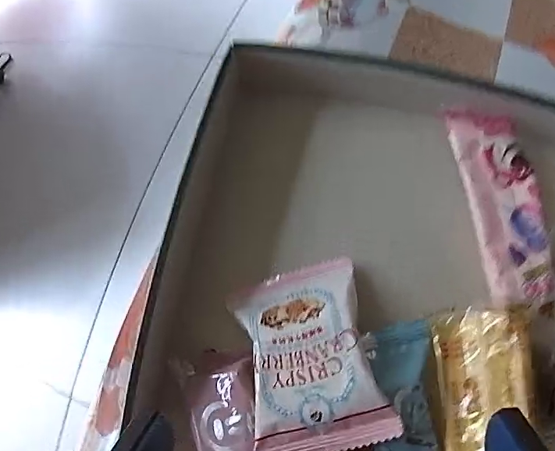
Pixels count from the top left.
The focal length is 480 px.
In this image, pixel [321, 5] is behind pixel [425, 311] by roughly 7.4 cm.
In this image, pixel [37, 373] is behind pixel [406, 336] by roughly 61.8 cm.
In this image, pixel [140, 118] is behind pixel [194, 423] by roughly 78.9 cm.
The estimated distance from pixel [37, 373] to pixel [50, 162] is 44.5 cm.
